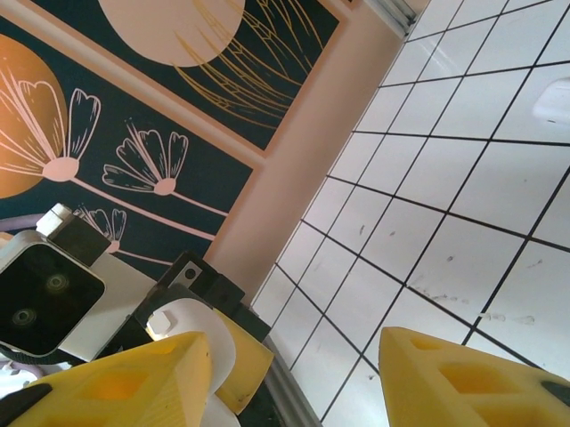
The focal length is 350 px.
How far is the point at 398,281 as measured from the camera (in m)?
0.43

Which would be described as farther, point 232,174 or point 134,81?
point 232,174

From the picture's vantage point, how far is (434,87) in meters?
0.55

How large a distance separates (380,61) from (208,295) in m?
0.73

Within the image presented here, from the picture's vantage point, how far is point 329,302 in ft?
1.70

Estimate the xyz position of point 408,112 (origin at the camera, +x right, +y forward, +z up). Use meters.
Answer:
(0.202, 0.573, 0.171)

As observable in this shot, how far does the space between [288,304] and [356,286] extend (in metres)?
0.16

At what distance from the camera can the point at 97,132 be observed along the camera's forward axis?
60.2 centimetres

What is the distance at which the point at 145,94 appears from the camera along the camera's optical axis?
0.62 m

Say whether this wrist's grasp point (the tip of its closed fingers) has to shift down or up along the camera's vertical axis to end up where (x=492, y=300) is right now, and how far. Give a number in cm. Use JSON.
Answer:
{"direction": "down", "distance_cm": 4.4}

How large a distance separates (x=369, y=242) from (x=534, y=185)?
215 mm

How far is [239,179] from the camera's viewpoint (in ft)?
2.34

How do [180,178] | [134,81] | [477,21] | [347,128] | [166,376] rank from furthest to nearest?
[347,128] > [180,178] > [134,81] > [477,21] > [166,376]

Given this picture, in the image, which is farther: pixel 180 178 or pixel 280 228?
pixel 280 228

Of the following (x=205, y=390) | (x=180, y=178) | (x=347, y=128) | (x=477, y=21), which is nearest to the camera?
(x=205, y=390)

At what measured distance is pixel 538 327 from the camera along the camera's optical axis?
0.955 ft

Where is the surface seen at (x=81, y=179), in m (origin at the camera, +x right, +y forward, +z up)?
(-0.355, 0.610, 0.066)

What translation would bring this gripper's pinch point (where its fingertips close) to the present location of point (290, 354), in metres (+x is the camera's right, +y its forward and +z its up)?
(0.007, 0.443, -0.176)

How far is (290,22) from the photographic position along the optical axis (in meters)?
0.68

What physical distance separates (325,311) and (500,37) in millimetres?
454

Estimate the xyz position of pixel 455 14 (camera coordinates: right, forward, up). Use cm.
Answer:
(28.9, 58.9, 34.3)

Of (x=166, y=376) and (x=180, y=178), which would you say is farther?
(x=180, y=178)

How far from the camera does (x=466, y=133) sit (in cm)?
45.1

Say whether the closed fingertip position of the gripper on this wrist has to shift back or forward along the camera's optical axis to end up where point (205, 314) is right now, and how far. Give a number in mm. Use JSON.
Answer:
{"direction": "forward", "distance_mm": 24}

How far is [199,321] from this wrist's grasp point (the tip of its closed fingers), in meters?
0.04

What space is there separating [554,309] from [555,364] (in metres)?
0.04

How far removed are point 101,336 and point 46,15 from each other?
586mm
